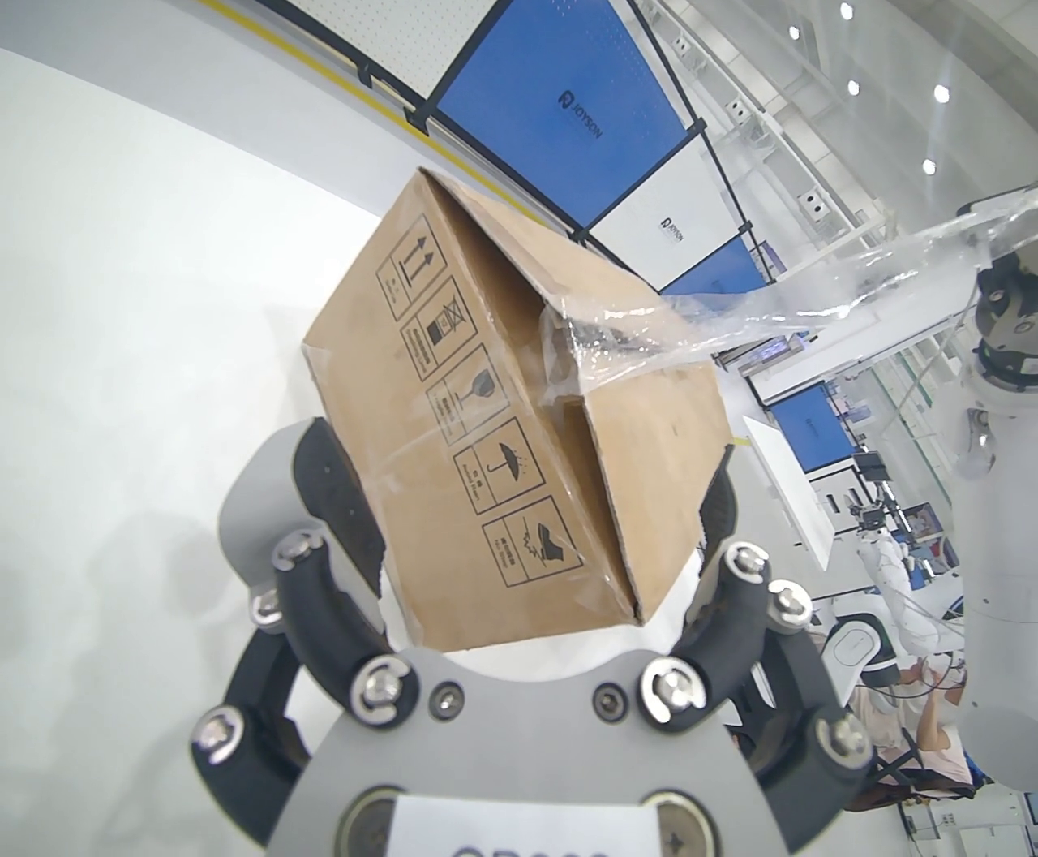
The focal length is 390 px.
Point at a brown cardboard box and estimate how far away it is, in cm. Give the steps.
Location: (524, 518)
Endpoints: (438, 176), (608, 625)
Size in pixels = sqrt((608 - 438)**2 + (625 - 176)**2) = 480 px
True size ~ 21.9 cm
Distance = focal length * true size / size in pixels = 390 * 21.9 / 480 = 17.8 cm
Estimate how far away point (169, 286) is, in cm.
22.9
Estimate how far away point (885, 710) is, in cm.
166.3
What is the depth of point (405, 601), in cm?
24.1
